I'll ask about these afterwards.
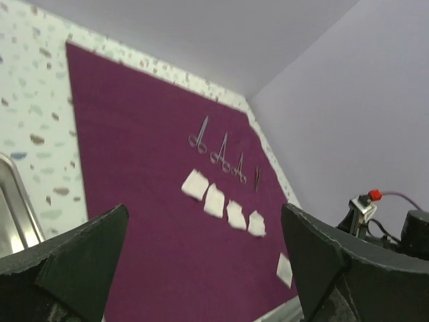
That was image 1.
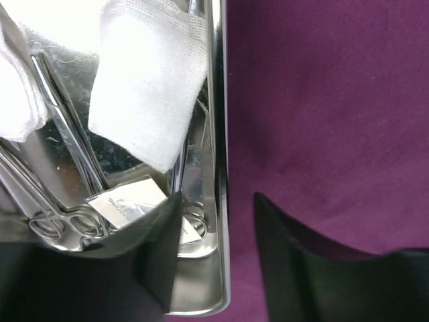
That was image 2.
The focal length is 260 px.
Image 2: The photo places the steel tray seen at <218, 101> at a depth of 9.5cm.
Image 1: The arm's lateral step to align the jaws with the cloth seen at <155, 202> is 10.4cm to the left.
